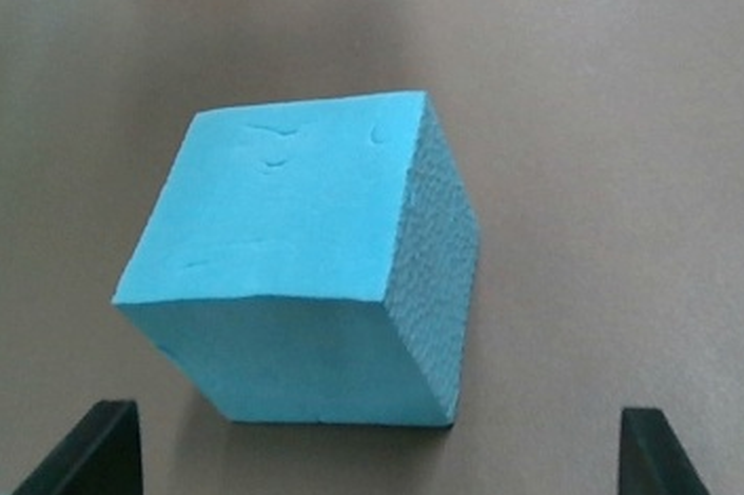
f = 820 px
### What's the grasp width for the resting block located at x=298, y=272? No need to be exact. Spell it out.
Nine centimetres

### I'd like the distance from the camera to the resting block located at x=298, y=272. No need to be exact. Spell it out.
Seventeen centimetres

